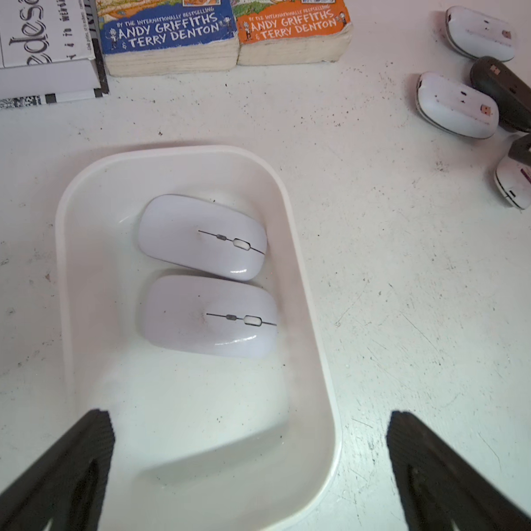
gripper tip distance to the white mouse at (454, 105) = 399 mm
